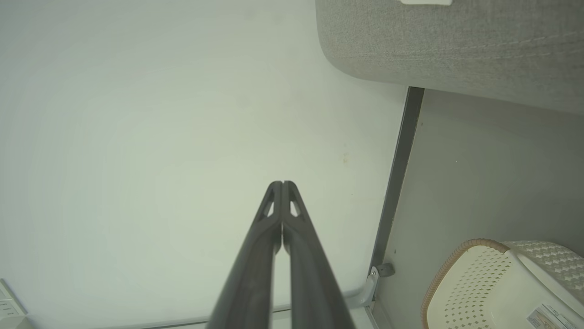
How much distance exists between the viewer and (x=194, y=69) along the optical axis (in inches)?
19.19

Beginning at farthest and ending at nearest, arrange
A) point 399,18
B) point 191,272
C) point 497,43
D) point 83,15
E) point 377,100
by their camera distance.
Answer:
point 191,272 → point 377,100 → point 83,15 → point 399,18 → point 497,43

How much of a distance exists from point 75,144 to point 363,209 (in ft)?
2.702

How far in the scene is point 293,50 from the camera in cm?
50.4

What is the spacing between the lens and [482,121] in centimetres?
46.2

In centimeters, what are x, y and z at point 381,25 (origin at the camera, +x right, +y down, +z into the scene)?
(8.9, -15.4, 21.7)

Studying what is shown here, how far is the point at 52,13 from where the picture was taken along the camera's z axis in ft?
1.255

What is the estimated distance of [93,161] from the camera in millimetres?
526

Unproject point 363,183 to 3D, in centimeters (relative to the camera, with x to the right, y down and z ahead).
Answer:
(23.2, 0.8, 71.9)

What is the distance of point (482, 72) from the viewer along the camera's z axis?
0.502 ft

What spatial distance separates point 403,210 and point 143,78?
2.696 feet

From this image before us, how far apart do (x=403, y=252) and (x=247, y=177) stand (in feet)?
1.957

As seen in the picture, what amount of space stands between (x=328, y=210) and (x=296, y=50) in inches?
18.88

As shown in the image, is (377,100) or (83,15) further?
(377,100)

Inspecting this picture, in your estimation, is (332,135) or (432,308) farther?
(332,135)

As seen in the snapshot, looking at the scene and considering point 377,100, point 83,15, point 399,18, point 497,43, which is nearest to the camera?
point 497,43

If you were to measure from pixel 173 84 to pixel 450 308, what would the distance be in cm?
78.8

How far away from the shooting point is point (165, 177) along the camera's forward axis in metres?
0.590

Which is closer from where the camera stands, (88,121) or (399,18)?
(399,18)

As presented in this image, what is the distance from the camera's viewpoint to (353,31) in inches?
10.79

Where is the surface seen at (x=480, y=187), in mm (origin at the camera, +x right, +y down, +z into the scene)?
(418, 15, 480)

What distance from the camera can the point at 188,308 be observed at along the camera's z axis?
847 millimetres

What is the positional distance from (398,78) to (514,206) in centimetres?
37.6
